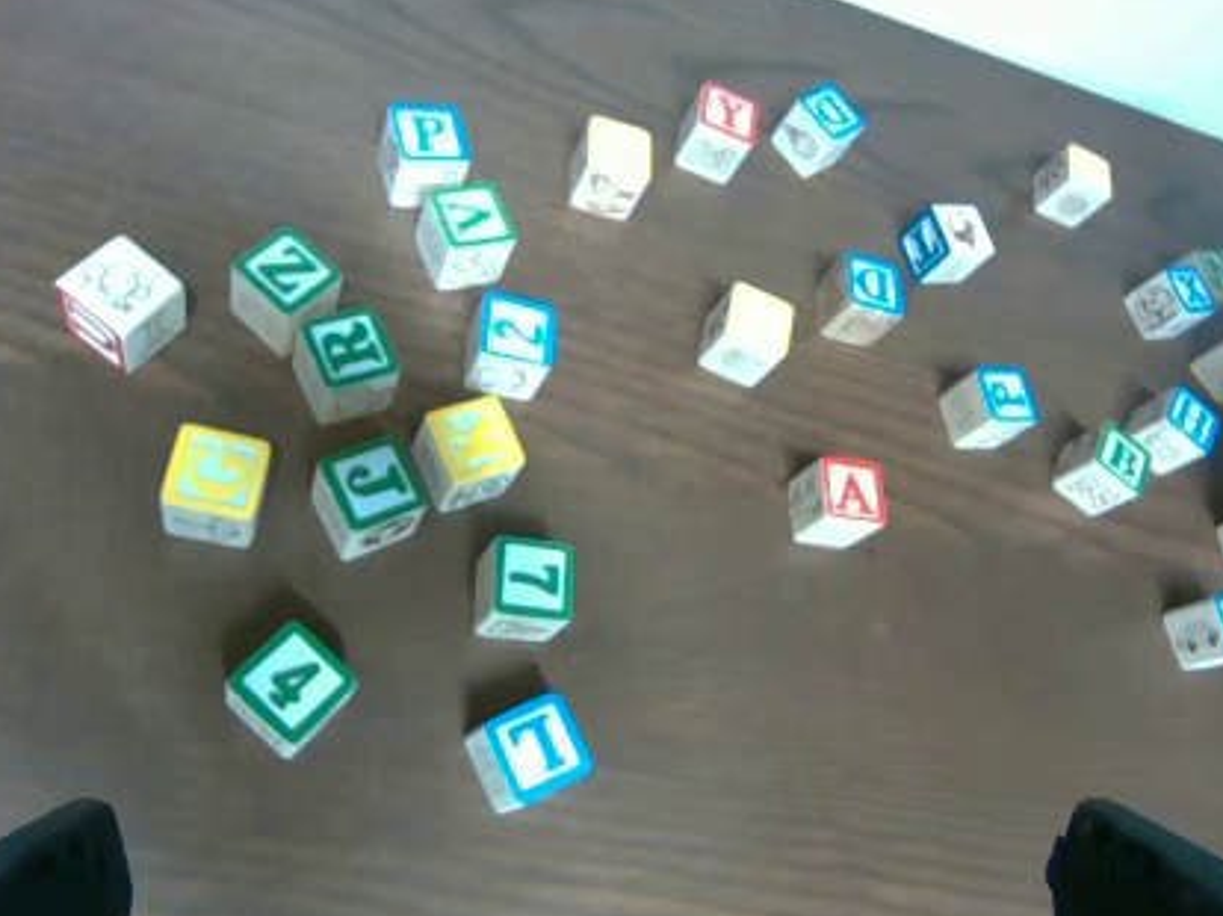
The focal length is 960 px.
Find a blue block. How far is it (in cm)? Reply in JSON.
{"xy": [524, 752], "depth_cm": 32.3}
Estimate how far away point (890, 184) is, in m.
0.539
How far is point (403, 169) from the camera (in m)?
0.401
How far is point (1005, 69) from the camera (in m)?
0.617
